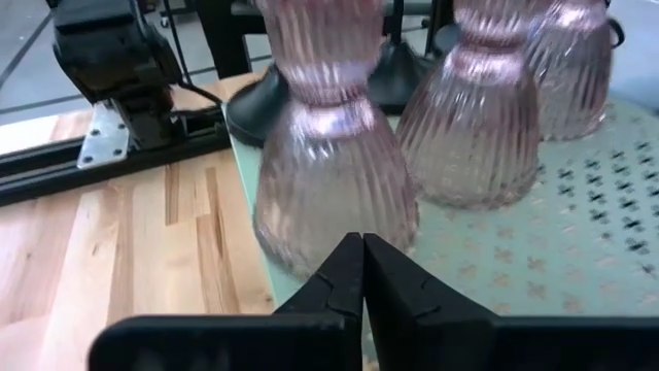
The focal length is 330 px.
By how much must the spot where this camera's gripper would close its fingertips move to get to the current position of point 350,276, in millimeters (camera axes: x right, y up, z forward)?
(-6, 0, -35)

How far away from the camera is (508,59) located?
119 mm

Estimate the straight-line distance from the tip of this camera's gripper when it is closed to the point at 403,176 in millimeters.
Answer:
30

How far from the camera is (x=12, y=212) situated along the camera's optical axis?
34.1cm

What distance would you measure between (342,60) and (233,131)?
0.105 metres

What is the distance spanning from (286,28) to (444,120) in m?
0.074

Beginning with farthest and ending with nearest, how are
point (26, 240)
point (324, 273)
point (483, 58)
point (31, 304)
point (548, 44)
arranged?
point (26, 240) > point (31, 304) > point (548, 44) > point (483, 58) > point (324, 273)

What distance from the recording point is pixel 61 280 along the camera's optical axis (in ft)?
0.924

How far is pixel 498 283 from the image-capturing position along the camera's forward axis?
114 mm

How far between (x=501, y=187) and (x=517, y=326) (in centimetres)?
11.5

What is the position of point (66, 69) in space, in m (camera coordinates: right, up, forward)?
(-0.229, 0.102, 0.284)

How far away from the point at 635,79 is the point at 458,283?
2.146 feet

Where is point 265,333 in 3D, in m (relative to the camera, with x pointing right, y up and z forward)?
(-0.007, -0.015, 0.035)

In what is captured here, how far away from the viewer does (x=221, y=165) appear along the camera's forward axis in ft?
1.236

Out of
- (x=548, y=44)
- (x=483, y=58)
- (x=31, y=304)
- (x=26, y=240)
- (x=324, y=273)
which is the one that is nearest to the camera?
(x=324, y=273)

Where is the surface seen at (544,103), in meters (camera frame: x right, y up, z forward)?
(0.104, 0.042, 0.162)

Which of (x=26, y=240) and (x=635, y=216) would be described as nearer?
(x=635, y=216)

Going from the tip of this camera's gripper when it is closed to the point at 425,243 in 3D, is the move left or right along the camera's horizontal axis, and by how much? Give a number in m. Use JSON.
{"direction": "right", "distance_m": 0.026}

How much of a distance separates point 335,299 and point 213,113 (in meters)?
0.405

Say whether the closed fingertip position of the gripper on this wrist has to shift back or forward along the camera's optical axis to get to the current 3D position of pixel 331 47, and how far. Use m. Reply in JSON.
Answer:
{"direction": "back", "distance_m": 0.021}

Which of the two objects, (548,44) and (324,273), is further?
(548,44)

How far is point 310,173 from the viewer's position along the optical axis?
0.109 metres

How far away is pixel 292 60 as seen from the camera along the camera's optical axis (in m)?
0.093

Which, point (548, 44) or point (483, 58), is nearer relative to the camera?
point (483, 58)

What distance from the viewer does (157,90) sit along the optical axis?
0.343 metres

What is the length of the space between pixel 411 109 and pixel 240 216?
223mm

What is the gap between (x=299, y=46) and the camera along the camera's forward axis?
0.293 ft
